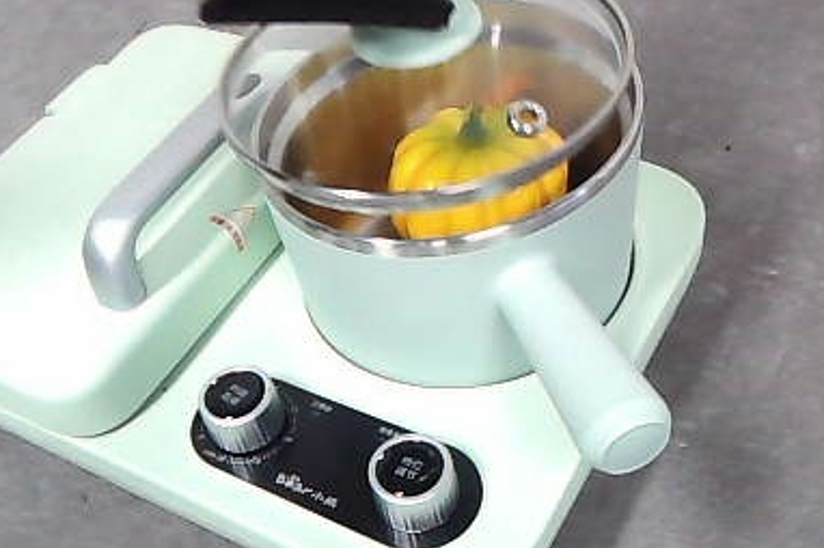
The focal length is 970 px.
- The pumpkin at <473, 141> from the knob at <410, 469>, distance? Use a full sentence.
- The straight-line distance between the pumpkin at <473, 141> and the knob at <410, 469> is 138 millimetres.
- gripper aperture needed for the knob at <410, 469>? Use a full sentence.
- Width-wise, the knob at <410, 469> comes in at 32 millimetres.
